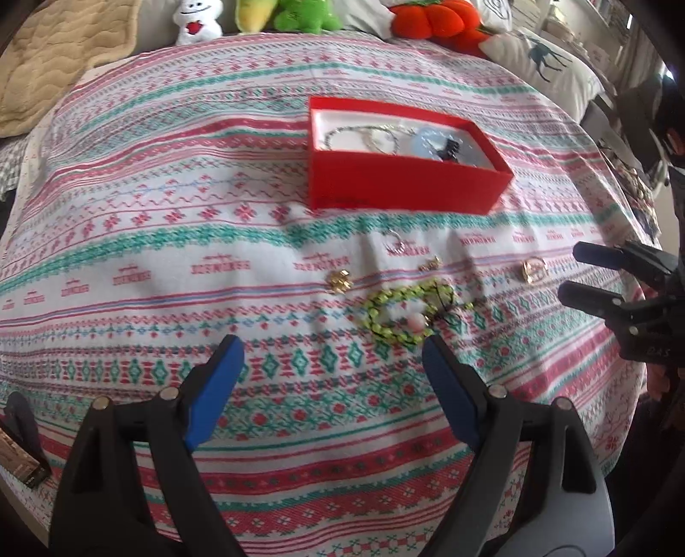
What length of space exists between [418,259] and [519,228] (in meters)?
0.142

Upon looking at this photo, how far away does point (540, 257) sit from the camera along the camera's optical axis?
0.214m

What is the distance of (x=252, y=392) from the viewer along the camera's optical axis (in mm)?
132

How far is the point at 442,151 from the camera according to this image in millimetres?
204

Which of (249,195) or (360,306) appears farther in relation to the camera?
(249,195)

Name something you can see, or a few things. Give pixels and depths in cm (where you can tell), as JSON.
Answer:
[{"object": "red jewelry box", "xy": [407, 180], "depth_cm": 18.7}, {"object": "silver ring", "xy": [395, 245]}, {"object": "gold earring", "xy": [338, 281], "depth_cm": 18.1}, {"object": "green beaded bracelet", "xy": [407, 309]}]

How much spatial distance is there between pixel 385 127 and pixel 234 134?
149 millimetres

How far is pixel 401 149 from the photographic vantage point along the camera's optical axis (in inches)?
8.11

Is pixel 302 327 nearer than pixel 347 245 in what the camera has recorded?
Yes

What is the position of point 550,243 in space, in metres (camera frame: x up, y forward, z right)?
(0.031, 0.226, 0.253)

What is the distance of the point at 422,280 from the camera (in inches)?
7.39

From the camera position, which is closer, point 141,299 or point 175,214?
point 141,299

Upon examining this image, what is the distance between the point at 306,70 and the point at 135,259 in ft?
1.141

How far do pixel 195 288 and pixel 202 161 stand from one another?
0.393ft

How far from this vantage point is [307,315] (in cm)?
16.4

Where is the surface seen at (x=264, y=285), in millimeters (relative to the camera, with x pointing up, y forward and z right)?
(-10, 166, -43)

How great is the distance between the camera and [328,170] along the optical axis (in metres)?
0.175

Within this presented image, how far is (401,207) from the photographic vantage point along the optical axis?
213mm
